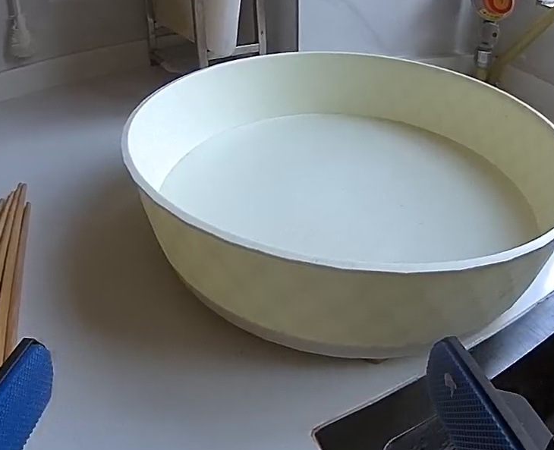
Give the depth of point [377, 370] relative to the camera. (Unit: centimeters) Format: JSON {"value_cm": 22.8}
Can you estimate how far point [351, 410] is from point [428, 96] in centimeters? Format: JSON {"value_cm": 28.5}
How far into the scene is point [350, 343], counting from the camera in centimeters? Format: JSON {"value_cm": 20.8}
